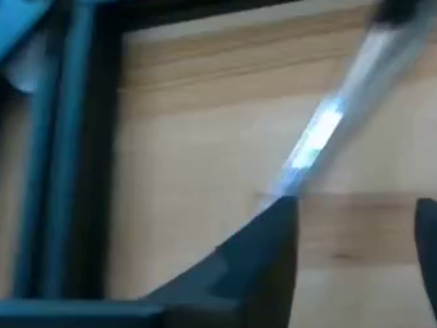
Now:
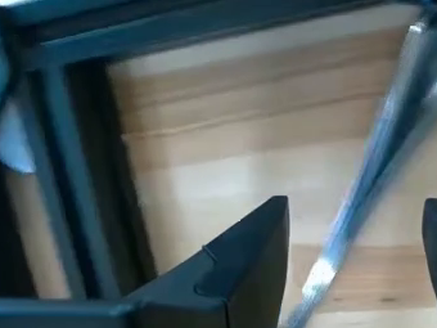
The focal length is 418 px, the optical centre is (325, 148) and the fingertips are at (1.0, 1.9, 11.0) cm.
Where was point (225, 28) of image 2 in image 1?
out of view
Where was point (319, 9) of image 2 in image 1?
out of view
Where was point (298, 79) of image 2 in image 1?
[281, 43]
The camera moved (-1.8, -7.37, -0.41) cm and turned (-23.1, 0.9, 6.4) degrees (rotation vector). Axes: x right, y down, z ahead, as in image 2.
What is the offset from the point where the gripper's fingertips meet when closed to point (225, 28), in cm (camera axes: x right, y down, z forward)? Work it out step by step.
Same point in image 1: out of view, so can't triangulate
Depth ~ 12.5 cm
Right of the camera = (x - centre x) * depth / focal length = (225 - 325) * 12.5 / 418 = -3.0 cm
Down from the camera = (y - centre y) * depth / focal length = (28 - 148) * 12.5 / 418 = -3.6 cm
From the fingertips = (right, down, depth) - fingertips = (-3.0, -3.6, 12.5) - (1.0, 1.9, 11.0) = (-4.0, -5.5, 1.5) cm
If I closed now, would that point be between the fingertips? no
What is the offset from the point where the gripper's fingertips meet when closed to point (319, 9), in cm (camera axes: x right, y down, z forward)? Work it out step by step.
Same point in image 1: out of view, so can't triangulate
Depth ~ 11.7 cm
Right of the camera = (x - centre x) * depth / focal length = (319 - 325) * 11.7 / 418 = -0.2 cm
Down from the camera = (y - centre y) * depth / focal length = (9 - 148) * 11.7 / 418 = -3.9 cm
From the fingertips = (right, down, depth) - fingertips = (-0.2, -3.9, 11.7) - (1.0, 1.9, 11.0) = (-1.2, -5.8, 0.7) cm
If I closed now, would that point be between the fingertips? no
